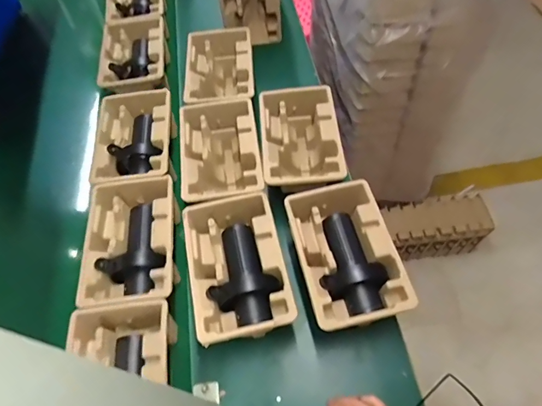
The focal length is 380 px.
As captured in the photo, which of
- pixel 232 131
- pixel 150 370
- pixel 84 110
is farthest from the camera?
pixel 84 110

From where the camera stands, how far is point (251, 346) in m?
0.621

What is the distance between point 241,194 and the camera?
2.133 ft

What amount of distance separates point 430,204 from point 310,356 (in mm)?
885

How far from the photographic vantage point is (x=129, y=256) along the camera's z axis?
2.107 feet

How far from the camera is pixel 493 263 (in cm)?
145.7

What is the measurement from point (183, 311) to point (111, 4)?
75.8 centimetres

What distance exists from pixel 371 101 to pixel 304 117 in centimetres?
25.5

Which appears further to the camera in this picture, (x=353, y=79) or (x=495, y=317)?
(x=495, y=317)

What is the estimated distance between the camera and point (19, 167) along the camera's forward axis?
827 millimetres

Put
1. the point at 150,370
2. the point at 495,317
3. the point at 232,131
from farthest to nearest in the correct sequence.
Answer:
the point at 495,317 > the point at 232,131 > the point at 150,370

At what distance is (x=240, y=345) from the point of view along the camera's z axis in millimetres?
620

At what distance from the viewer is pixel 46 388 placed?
0.594 ft

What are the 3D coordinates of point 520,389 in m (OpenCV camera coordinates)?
(0.832, 0.622, 1.265)

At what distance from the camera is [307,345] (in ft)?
2.042

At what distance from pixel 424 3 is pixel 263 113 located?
0.422m

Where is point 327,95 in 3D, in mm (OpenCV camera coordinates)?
(111, -213, 754)

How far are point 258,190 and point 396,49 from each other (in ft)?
1.629

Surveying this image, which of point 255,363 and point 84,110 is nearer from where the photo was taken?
point 255,363

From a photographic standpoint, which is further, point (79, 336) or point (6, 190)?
point (6, 190)

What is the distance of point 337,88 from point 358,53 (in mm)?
164

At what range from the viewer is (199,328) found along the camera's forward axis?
1.760ft

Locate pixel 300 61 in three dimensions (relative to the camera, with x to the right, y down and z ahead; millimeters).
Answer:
(73, -356, 951)
